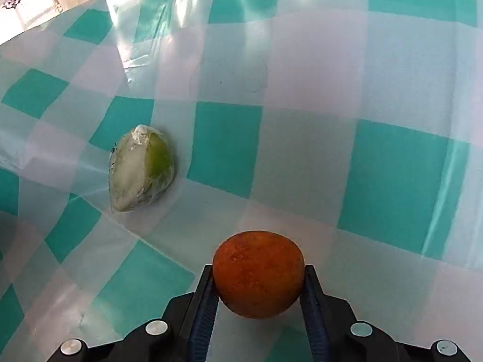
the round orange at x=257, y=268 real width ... 3.5 cm
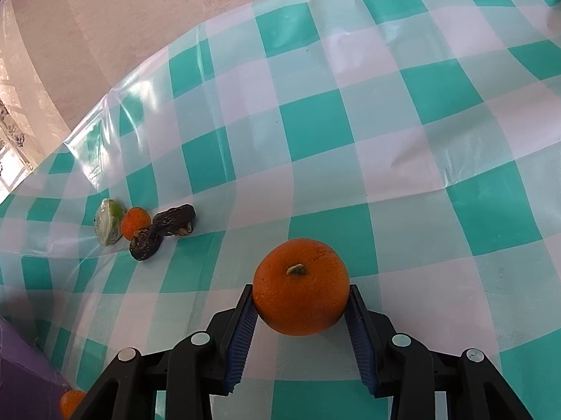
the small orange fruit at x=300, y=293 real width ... 4.2 cm
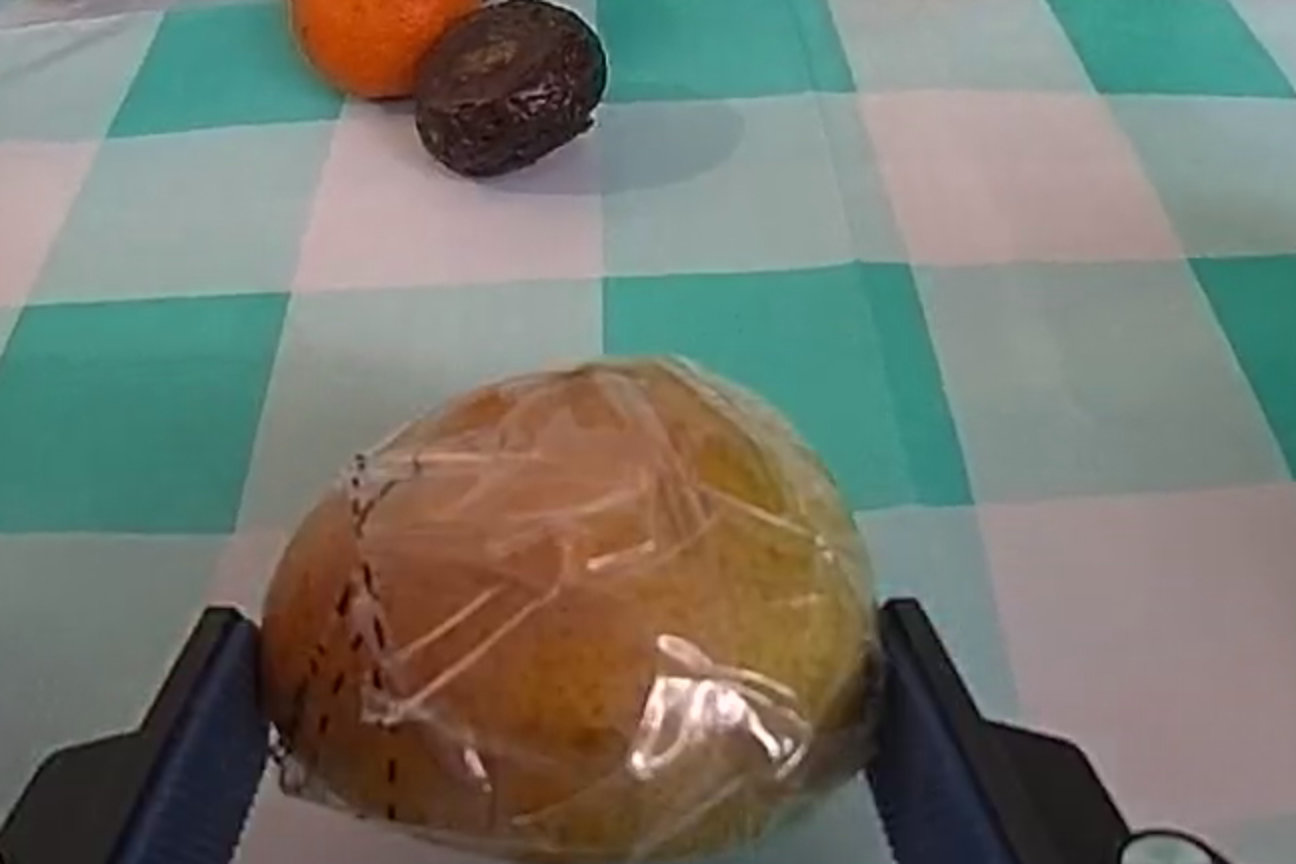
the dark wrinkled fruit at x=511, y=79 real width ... 3.9 cm
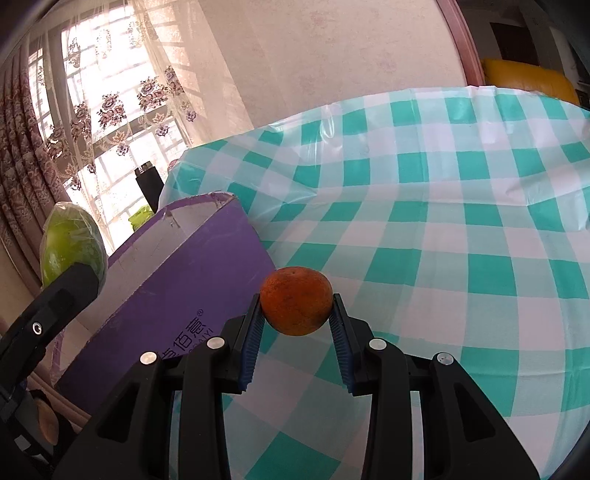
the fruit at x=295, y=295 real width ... 3.5 cm
